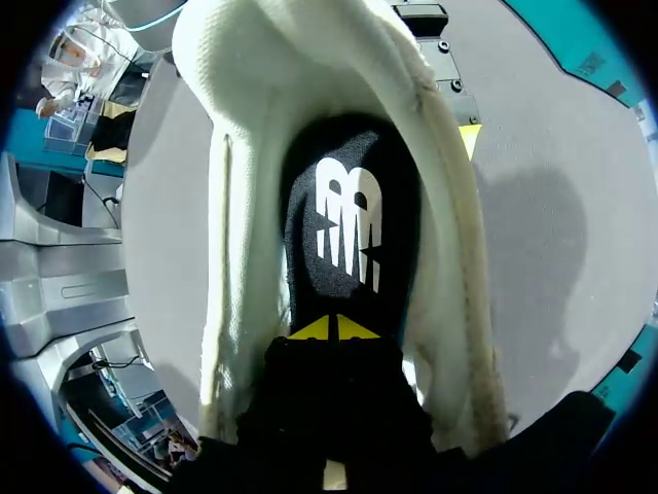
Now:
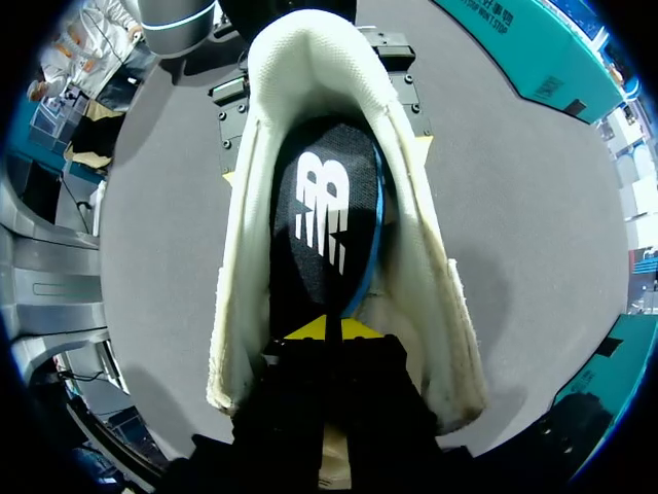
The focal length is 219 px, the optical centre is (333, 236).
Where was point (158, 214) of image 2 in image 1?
[176, 217]
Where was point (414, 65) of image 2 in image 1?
[448, 28]
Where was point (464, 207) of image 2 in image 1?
[512, 207]
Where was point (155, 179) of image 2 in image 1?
[169, 179]
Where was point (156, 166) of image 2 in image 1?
[169, 165]
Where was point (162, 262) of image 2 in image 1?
[184, 267]
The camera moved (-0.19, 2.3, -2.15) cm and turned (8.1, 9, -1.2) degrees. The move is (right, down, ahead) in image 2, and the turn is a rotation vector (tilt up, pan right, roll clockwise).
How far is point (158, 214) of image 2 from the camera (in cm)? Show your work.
In image 1: (176, 217)
Lens distortion: too large to triangulate
Depth ≈ 17.3 cm
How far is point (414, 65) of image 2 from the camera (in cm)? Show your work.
In image 1: (448, 28)
Lens distortion: too large to triangulate
Depth ≈ 17.1 cm
